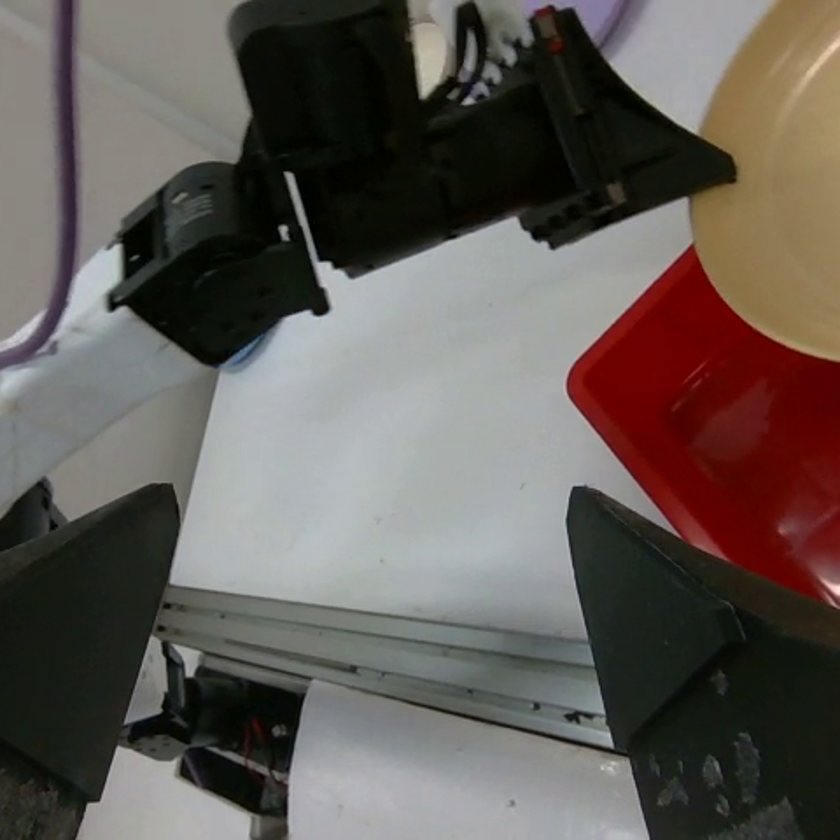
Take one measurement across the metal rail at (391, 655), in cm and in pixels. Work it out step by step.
Real size ≈ 6.6 cm
Edges: (384, 695), (400, 616)
Size in pixels = √((400 - 384)² + (695 - 616)²) = 81 px
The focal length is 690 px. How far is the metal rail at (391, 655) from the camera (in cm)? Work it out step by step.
Distance from the camera = focal length · real size / size in pixels = 690 · 6.6 / 81 = 56.2 cm
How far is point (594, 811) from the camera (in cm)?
41.3
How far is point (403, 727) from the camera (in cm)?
53.7
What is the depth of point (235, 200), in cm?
28.9
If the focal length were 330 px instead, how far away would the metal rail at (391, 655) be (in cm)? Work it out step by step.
Distance from the camera = focal length · real size / size in pixels = 330 · 6.6 / 81 = 26.9 cm
